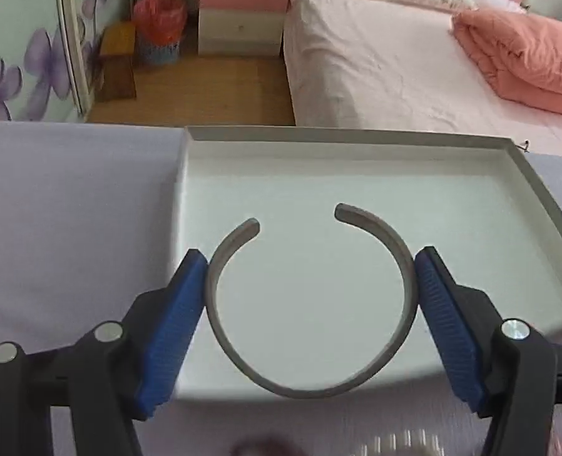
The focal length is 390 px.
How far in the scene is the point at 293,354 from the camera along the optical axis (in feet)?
0.758

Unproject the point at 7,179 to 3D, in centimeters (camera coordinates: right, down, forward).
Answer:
(-24.8, -3.1, 28.2)

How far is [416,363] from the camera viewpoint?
23.3 cm

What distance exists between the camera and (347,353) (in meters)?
0.235

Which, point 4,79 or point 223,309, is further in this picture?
point 4,79

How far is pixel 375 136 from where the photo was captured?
0.331m

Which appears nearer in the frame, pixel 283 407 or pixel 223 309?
pixel 283 407

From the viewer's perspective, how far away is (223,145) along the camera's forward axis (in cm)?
31.3

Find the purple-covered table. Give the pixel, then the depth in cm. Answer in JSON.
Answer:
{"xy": [2, 228], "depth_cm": 25.3}

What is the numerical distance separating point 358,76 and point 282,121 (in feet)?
1.840

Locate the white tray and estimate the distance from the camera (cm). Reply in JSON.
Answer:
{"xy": [552, 216], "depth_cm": 29.5}

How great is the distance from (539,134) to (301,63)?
87.2cm

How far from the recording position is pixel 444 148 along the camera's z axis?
0.347 meters

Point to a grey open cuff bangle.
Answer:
(308, 388)

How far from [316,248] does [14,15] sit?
110.0 centimetres

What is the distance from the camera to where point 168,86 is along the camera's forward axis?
5.243 feet

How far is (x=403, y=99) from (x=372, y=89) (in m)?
0.094

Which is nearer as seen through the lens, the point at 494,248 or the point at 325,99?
the point at 494,248

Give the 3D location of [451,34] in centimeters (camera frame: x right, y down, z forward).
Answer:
(70.9, -78.6, 133.5)

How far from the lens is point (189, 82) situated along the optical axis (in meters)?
1.633

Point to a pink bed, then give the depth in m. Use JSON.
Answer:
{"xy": [408, 65], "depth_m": 1.102}
